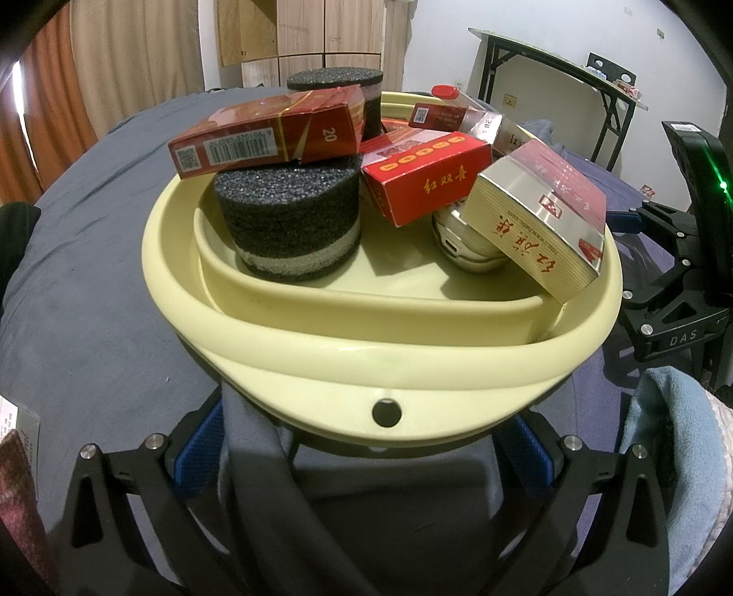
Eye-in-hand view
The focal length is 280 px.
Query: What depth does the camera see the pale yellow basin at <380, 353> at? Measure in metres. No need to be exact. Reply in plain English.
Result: Its depth is about 0.06 m.
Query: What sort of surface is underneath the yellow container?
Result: A dark grey cloth
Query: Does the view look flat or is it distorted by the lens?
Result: Distorted, with a wide-angle fisheye look
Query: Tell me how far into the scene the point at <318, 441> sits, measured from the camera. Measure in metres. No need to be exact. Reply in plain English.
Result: Close to 0.09 m.
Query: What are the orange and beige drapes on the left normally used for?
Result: Covering a window
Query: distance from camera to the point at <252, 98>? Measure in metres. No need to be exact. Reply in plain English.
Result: 0.33 m or so.
